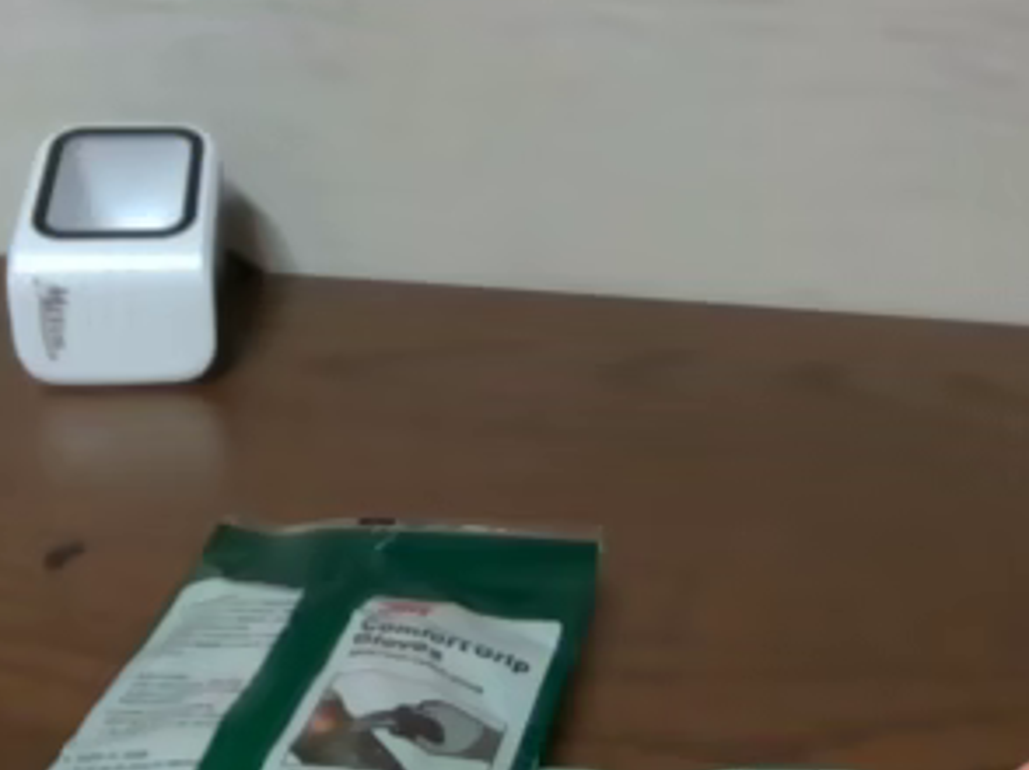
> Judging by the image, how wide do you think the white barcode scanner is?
approx. 3.4 inches
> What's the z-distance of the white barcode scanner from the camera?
approx. 19.3 inches
